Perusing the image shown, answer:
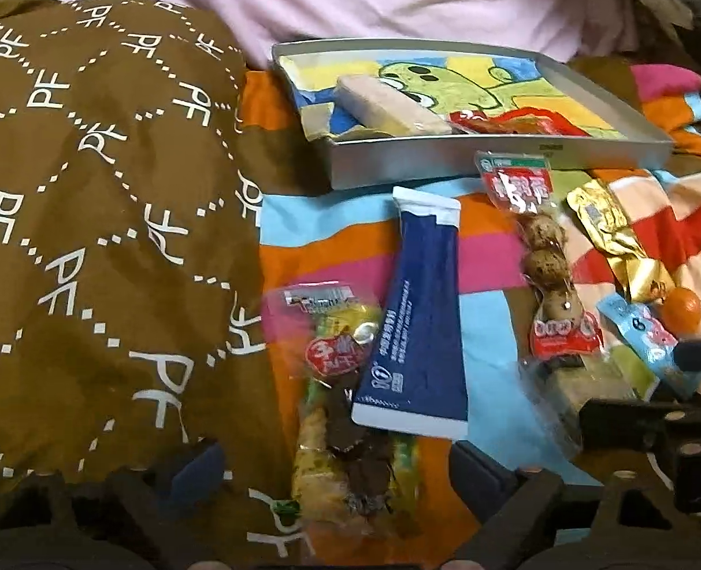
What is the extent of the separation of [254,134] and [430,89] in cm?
19.7

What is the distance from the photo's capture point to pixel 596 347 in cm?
22.7

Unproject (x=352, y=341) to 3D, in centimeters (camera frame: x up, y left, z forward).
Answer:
(-2.5, -0.1, 18.8)

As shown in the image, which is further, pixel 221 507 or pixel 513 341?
pixel 513 341

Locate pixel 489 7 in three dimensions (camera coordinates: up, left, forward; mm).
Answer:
(362, -178, 453)

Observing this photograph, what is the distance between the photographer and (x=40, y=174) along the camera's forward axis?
0.186 m

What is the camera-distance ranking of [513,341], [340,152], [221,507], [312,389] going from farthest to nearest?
[340,152] > [513,341] > [312,389] > [221,507]

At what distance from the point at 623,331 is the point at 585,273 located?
0.047m

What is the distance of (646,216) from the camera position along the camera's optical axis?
0.296 metres

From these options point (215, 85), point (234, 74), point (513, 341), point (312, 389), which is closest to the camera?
point (312, 389)

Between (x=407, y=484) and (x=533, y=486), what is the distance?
0.259ft

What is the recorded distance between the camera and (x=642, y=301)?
25.4 cm

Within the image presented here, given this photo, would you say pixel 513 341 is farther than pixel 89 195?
Yes

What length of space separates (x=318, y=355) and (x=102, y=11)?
0.319 metres

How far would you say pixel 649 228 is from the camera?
0.293 metres

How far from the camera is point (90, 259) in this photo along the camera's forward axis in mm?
155

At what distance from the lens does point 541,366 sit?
209 millimetres

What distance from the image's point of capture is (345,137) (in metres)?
0.249

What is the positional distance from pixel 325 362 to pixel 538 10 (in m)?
0.577

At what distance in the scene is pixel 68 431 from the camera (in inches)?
4.96

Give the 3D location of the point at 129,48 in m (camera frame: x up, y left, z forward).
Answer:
(0.168, 0.146, 0.236)

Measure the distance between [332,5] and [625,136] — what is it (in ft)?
1.127

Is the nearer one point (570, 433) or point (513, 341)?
point (570, 433)
